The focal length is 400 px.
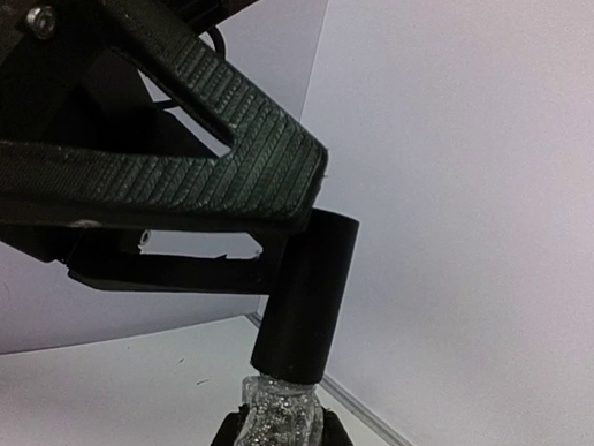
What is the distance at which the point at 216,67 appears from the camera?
0.222ft

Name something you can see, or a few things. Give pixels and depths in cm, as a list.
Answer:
- small glitter-filled bottle [282, 424]: 7.1 cm
- tall black cylindrical cap [305, 290]: 7.8 cm

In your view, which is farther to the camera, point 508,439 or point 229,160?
point 508,439

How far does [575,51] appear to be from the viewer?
39.0cm

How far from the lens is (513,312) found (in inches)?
18.49

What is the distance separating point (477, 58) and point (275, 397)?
0.565 m

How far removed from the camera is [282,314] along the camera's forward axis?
7.8cm

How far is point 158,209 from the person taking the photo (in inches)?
2.35

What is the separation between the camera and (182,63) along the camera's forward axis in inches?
2.60

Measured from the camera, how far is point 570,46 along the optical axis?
39.4cm

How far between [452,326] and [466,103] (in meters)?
0.322

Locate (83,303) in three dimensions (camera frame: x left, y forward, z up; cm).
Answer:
(36.5, 60.4, -13.9)

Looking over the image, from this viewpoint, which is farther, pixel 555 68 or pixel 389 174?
pixel 389 174

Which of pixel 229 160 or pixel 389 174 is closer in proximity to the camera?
pixel 229 160

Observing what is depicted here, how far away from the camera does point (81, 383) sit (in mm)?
515

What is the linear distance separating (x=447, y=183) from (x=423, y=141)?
0.253 ft

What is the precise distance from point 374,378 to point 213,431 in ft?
0.944

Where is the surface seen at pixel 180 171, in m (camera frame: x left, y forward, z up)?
(0.019, 0.062, 0.008)
